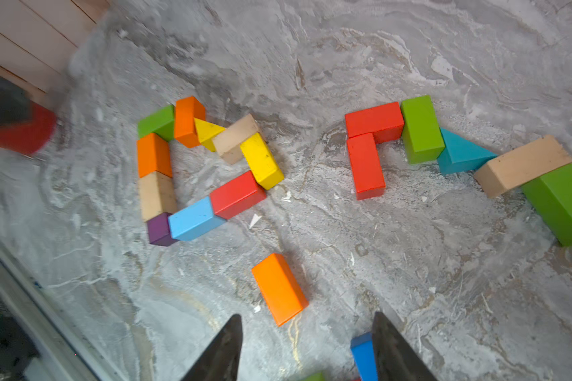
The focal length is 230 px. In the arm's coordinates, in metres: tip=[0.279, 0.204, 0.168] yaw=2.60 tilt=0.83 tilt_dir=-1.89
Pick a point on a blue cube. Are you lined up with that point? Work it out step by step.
Blue cube: at (363, 359)
Where the gripper would land, going straight down: (343, 301)
Error right in the picture ≈ 0.017 m
Error up in the picture ≈ -0.041 m
Picture right, in the arm's axes = (cos(yaw), sin(yaw)) = (cos(2.60), sin(2.60)) = (-0.857, 0.516)
Picture up, in the arm's axes = (-sin(yaw), cos(yaw)) = (-0.516, -0.857)
Move = error right × picture right + error up × picture up = 0.017 × (-0.857, 0.516) + (-0.041) × (-0.516, -0.857) = (0.007, 0.044) m
Goal = tip + move = (0.279, 0.204) + (0.007, 0.044) = (0.286, 0.248) m
Length of the move = √(0.007² + 0.044²) = 0.045 m
Lined up (within 0.02 m)? 0.045 ≥ 0.02, so no
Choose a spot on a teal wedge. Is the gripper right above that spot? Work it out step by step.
Teal wedge: at (460, 153)
Where the gripper would land, going straight down: (343, 301)
Error right in the picture ≈ 0.122 m
Error up in the picture ≈ 0.129 m
Picture right, in the arm's axes = (cos(yaw), sin(yaw)) = (cos(2.60), sin(2.60)) = (-0.857, 0.516)
Picture up, in the arm's axes = (-sin(yaw), cos(yaw)) = (-0.516, -0.857)
Move = error right × picture right + error up × picture up = 0.122 × (-0.857, 0.516) + 0.129 × (-0.516, -0.857) = (-0.171, -0.048) m
Goal = tip + move = (0.279, 0.204) + (-0.171, -0.048) = (0.108, 0.156) m
Length of the move = √((-0.171)² + (-0.048)²) = 0.178 m
Lined up (within 0.02 m)? 0.178 ≥ 0.02, so no
